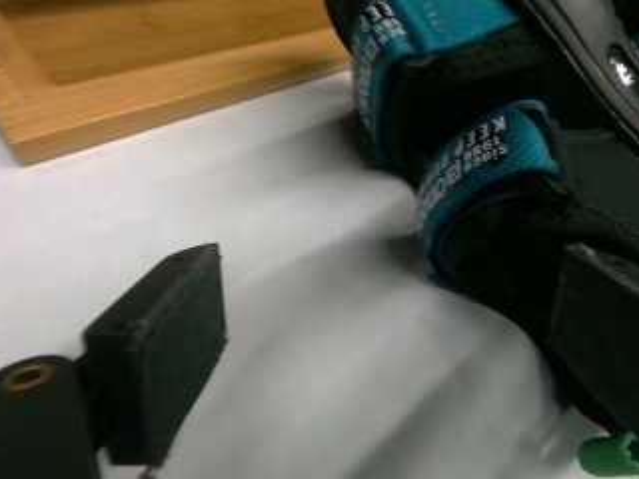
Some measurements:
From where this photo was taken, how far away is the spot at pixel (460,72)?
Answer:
12.5 centimetres
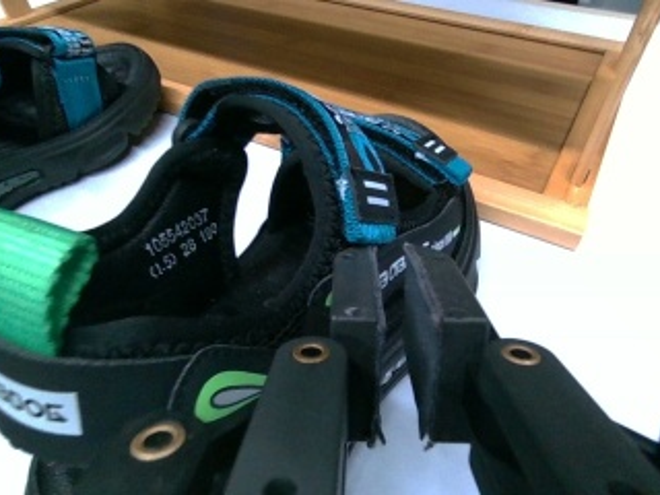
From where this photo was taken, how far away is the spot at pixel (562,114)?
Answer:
26.0 centimetres
